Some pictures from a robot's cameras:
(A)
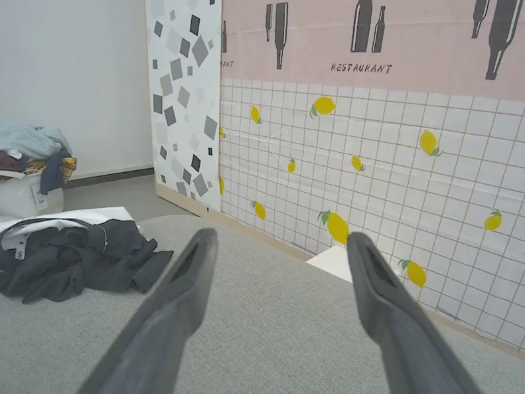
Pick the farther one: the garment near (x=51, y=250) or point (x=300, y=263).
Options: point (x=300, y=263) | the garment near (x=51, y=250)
point (x=300, y=263)
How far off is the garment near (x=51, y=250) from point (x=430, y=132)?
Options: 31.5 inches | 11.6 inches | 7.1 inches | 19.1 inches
31.5 inches
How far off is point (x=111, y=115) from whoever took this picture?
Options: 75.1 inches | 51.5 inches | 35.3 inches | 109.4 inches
75.1 inches
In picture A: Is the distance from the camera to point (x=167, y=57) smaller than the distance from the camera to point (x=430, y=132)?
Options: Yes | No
No
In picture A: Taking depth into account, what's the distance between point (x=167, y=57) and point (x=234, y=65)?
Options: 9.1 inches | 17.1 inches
17.1 inches
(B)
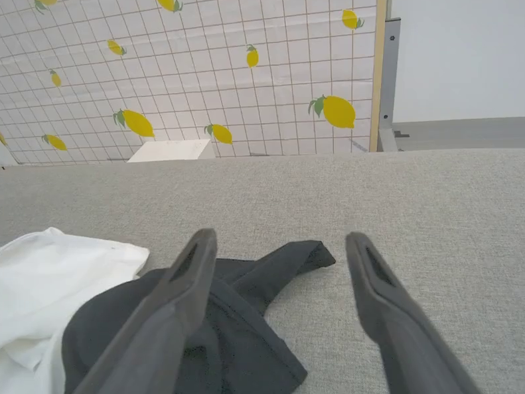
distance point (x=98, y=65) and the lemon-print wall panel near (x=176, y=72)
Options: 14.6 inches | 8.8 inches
8.8 inches
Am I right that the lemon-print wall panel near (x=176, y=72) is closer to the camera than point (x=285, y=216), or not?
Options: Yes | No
No
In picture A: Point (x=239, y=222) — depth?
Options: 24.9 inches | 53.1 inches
53.1 inches
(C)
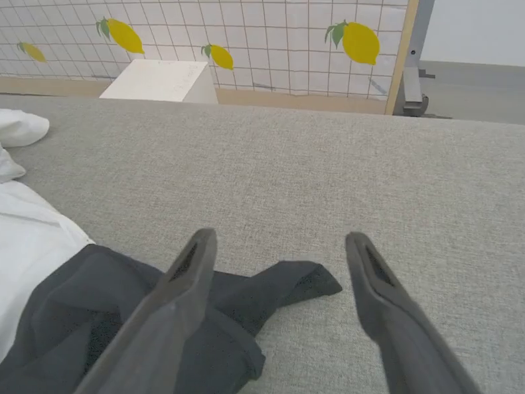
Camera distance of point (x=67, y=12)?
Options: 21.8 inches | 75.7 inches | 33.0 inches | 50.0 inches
33.0 inches
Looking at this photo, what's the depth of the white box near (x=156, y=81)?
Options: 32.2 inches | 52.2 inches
32.2 inches
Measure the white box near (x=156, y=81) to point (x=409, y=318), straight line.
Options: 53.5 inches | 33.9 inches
33.9 inches
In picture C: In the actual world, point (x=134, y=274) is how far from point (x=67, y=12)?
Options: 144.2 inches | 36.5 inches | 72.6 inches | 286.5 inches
36.5 inches
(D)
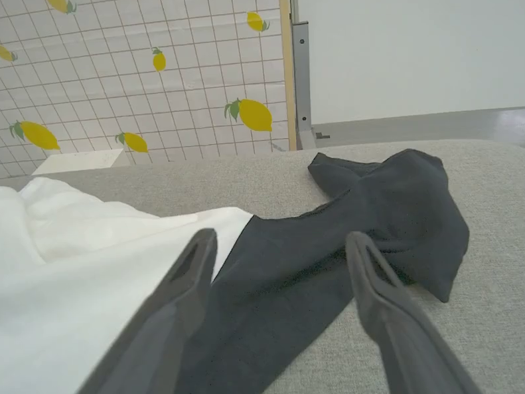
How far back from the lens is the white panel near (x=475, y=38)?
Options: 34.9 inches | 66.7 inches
34.9 inches
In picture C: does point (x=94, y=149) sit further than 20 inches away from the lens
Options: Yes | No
No
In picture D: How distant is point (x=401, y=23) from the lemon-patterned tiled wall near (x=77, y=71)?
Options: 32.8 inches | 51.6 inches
32.8 inches
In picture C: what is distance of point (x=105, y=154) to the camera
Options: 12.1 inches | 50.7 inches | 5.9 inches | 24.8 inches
12.1 inches
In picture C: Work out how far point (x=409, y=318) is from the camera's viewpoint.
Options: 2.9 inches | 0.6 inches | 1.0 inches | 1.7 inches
2.9 inches
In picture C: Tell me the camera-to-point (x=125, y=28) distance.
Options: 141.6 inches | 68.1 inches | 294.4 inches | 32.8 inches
32.8 inches
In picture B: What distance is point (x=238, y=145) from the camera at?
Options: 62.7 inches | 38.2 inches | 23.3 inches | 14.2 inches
38.2 inches
